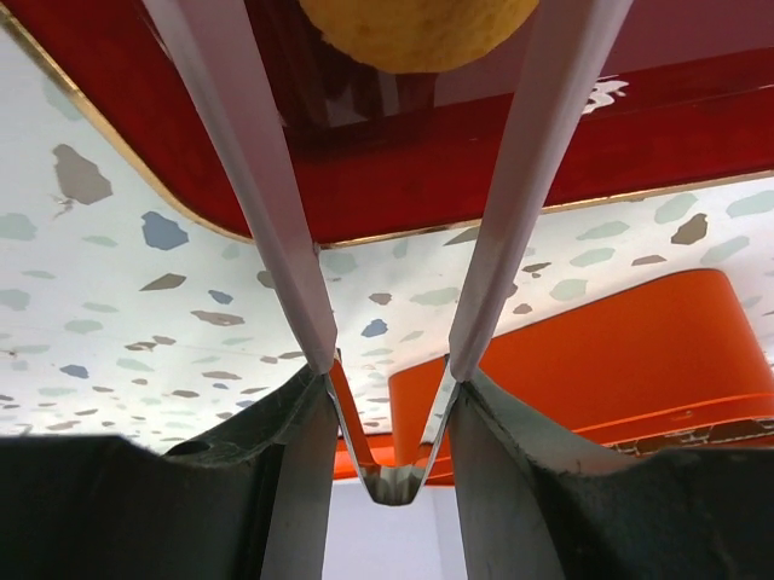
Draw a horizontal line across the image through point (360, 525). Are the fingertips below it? No.
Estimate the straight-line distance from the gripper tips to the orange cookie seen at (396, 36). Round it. Roughly 10 centimetres.
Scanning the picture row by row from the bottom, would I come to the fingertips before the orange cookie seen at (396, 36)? Yes.
